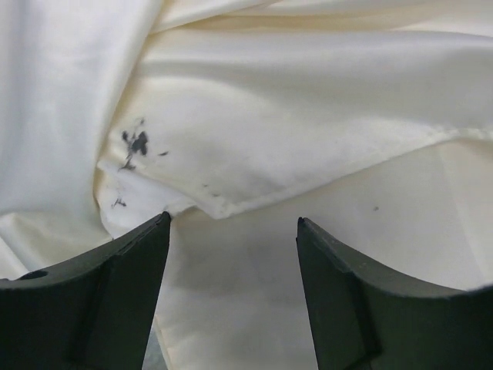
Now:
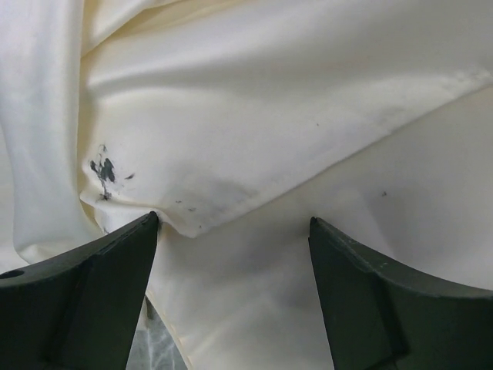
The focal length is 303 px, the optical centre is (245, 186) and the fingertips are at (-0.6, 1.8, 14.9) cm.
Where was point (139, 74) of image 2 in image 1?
[195, 64]
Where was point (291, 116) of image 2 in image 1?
[317, 130]
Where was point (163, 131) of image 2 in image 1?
[206, 119]
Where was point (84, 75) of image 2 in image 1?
[142, 52]
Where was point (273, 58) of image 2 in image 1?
[311, 80]
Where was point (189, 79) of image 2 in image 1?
[238, 79]
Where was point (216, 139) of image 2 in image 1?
[253, 136]
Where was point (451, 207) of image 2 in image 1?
[422, 227]
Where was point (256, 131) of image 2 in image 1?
[287, 136]
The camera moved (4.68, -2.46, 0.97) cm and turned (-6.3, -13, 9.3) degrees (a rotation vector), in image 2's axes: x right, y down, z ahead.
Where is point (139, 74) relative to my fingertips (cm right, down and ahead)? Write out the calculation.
Match in image 1: (195, 64)
Lens distortion: small
With the camera's turn undone = (195, 64) rotated by (6.3, 13, -9.3) degrees = (241, 31)
Parallax in x = 241 − 139 = 102 px
Pixels from centre = 241 − 245 = -4 px
Depth = (focal length × move right − pixels from centre × move ahead) / parallax = (303 × 4.68 − (-4) × 0.97) / 102 = (1418.04 − (-3.88)) / 102 = 1421.92 / 102 = 13.9 cm
Right of the camera = (x − centre x) × depth / focal length = (139 − 245) × 13.9 / 303 = -4.9 cm
Down from the camera = (y − centre y) × depth / focal length = (74 − 186) × 13.9 / 303 = -5.1 cm
Offset = (right, down, depth) − fingertips = (-4.9, -5.1, 13.9) − (-0.6, 1.8, 14.9) = (-4.3, -6.9, -1.0) cm
If I closed now, would that point be between the fingertips? no
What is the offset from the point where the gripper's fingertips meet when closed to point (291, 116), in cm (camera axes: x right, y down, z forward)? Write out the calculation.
Match in image 1: (317, 130)
Lens distortion: small
With the camera's turn undone = (317, 130) rotated by (6.3, 13, -9.3) degrees = (384, 70)
Parallax in x = 384 − 291 = 93 px
Pixels from centre = 384 − 245 = 139 px
Depth = (focal length × move right − pixels from centre × move ahead) / parallax = (303 × 4.68 − 139 × 0.97) / 93 = (1418.04 − 134.83) / 93 = 1283.21 / 93 = 13.8 cm
Right of the camera = (x − centre x) × depth / focal length = (291 − 245) × 13.8 / 303 = 2.1 cm
Down from the camera = (y − centre y) × depth / focal length = (116 − 186) × 13.8 / 303 = -3.2 cm
Offset = (right, down, depth) − fingertips = (2.1, -3.2, 13.8) − (-0.6, 1.8, 14.9) = (2.7, -5.0, -1.1) cm
If I closed now, would that point be between the fingertips? no
